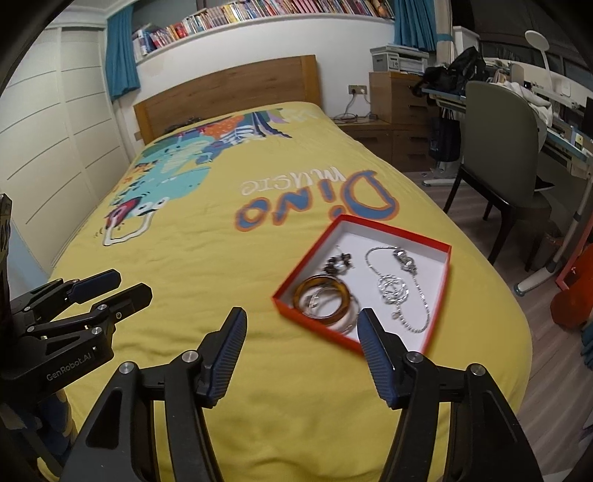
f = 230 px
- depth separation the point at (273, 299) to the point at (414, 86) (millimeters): 898
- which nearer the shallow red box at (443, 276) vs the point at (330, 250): shallow red box at (443, 276)
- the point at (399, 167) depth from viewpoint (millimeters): 1656
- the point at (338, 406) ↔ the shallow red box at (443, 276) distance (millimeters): 235
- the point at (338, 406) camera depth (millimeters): 208
